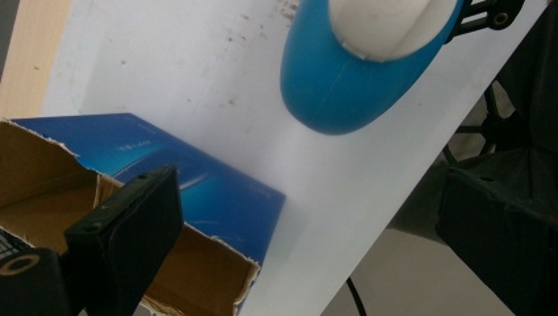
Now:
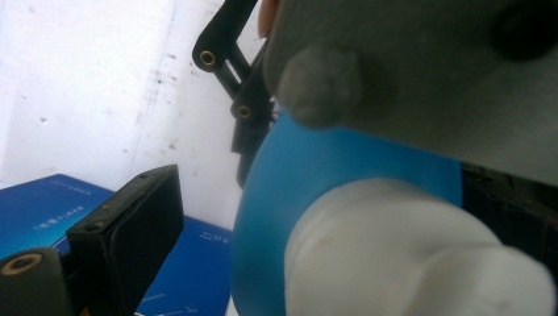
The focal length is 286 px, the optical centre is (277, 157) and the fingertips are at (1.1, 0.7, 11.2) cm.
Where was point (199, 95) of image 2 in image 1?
[263, 57]
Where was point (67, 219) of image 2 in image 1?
[138, 148]
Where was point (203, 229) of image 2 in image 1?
[249, 182]
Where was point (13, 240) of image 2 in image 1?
[98, 155]
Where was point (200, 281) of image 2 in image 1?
[246, 220]
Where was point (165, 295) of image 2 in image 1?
[217, 222]
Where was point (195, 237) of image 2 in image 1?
[242, 187]
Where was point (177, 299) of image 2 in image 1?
[228, 226]
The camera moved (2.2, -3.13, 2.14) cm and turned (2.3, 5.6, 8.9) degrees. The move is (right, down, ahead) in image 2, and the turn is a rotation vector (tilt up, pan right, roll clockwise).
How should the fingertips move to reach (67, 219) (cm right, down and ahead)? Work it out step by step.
Match in image 1: (138, 148)
Lens distortion: small
With the camera's turn undone = (138, 148) rotated by (-2.3, -5.6, -8.9) degrees = (103, 184)
Parallax in x = 103 − 67 = 36 px
Pixels from centre = 103 − 277 = -174 px
Depth = (focal length × move right − pixels from centre × move ahead) / parallax = (286 × 2.2 − (-174) × 2.14) / 36 = (629.2 − (-372.36)) / 36 = 1001.56 / 36 = 27.8 cm
Right of the camera ≈ -20.7 cm
Down from the camera ≈ 6.0 cm
Offset = (right, down, depth) − fingertips = (-20.7, 6.0, 27.8) − (1.1, 0.7, 11.2) = (-21.8, 5.3, 16.6) cm
Between the fingers? no
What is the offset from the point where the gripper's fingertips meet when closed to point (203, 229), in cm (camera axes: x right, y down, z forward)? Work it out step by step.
Match in image 1: (249, 182)
Lens distortion: small
With the camera's turn undone = (249, 182) rotated by (-2.3, -5.6, -8.9) degrees = (226, 200)
Parallax in y = 200 − 229 = -29 px
Pixels from centre = 200 − 157 = 43 px
Depth = (focal length × move down − pixels from centre × move ahead) / parallax = (286 × (-3.13) − 43 × 2.14) / (-29) = (-895.18 − 92.02) / (-29) = -987.2 / (-29) = 34.0 cm
Right of the camera = (x − centre x) × depth / focal length = (203 − 277) × 34.0 / 286 = -8.8 cm
Down from the camera = (y − centre y) × depth / focal length = (229 − 157) × 34.0 / 286 = 8.6 cm
Offset = (right, down, depth) − fingertips = (-8.8, 8.6, 34.0) − (1.1, 0.7, 11.2) = (-9.9, 7.9, 22.8) cm
Between the fingers? no
